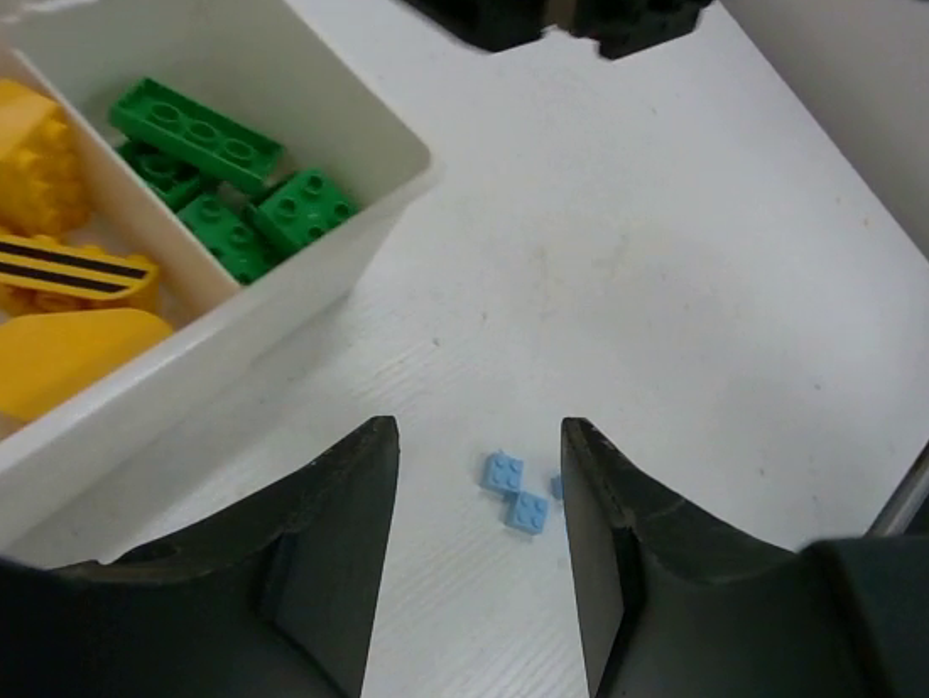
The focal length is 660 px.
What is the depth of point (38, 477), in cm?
18.8
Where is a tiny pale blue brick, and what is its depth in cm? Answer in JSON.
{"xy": [527, 518], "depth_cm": 30.7}
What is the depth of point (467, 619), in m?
0.288
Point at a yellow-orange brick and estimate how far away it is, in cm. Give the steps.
Pixel: (27, 188)
Edge pixels: (29, 90), (29, 234)
Size in pixels = 234 − 90 = 144 px
Physical size ≈ 5.2 cm
Depth = focal length × physical size / size in pixels = 660 × 5.2 / 144 = 23.8 cm
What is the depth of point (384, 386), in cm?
31.3
